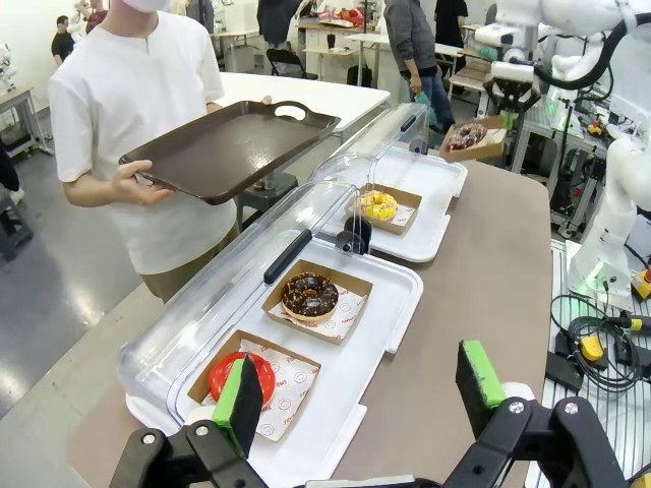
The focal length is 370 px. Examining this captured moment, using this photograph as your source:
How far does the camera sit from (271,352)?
527 millimetres

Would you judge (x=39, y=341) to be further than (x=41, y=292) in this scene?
No

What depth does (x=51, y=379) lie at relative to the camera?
1.31m

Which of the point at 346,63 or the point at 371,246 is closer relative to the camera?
the point at 371,246

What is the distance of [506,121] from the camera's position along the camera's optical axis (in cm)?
66.7

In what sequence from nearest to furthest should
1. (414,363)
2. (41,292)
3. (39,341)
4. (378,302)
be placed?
(414,363) < (378,302) < (39,341) < (41,292)

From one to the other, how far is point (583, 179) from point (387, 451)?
255.0 cm

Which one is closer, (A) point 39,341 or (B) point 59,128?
(B) point 59,128

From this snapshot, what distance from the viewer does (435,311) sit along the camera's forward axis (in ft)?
1.99

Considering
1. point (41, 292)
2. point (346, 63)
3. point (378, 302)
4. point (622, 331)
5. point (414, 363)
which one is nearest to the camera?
point (414, 363)

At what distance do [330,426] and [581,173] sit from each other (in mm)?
2626

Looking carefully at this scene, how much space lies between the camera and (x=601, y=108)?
207.2 centimetres

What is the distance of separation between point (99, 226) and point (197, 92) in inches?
76.87

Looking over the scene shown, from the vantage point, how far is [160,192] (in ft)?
1.77

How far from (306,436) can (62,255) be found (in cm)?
224.7

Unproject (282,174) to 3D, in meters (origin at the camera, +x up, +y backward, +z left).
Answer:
(0.392, -1.893, 0.223)

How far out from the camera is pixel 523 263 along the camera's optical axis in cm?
69.9

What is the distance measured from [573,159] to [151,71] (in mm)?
2678

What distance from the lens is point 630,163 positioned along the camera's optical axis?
64.1cm

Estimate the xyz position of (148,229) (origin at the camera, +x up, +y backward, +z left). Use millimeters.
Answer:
(41, -695, 361)

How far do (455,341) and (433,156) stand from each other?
620 millimetres

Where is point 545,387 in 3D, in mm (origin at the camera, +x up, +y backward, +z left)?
(-287, -631, -457)

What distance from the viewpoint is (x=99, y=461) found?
37.9 cm
